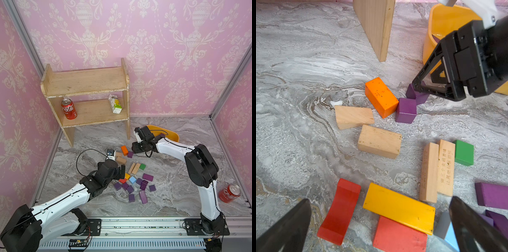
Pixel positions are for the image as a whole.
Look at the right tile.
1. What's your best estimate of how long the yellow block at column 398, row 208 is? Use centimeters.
I'd say 9.0 cm.
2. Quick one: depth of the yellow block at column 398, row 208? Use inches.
7.0 in, roughly.
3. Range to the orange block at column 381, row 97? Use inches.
9.2 in or so.
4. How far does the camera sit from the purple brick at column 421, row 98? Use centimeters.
Maybe 25.0 cm.
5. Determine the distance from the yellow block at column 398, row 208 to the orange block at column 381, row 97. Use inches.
Roughly 6.0 in in a straight line.
